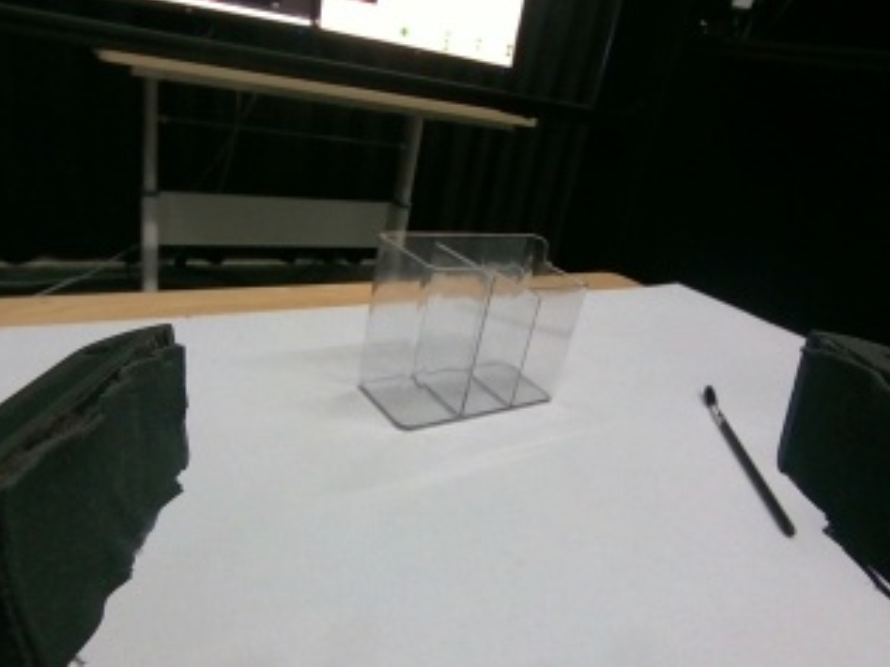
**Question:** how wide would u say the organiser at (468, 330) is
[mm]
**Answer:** 135 mm.

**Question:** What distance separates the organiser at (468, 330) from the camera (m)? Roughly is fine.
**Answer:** 0.35 m.

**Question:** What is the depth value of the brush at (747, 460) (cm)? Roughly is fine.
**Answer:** 39 cm.

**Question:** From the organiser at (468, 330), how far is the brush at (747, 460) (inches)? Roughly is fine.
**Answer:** 8 in.

